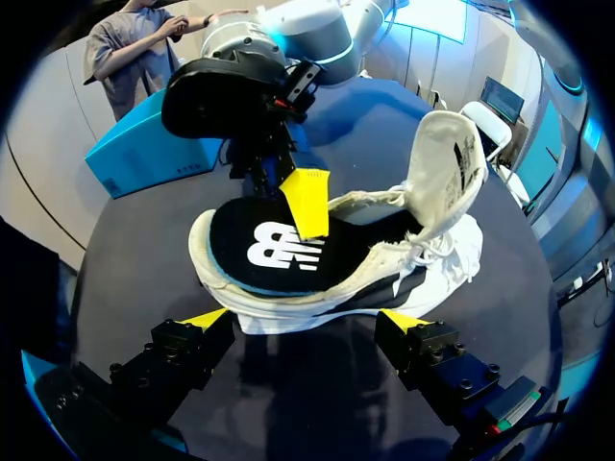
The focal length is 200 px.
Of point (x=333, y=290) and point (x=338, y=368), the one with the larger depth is point (x=338, y=368).
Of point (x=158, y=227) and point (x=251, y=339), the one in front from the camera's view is point (x=251, y=339).
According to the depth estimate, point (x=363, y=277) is 4.5 inches from the camera.
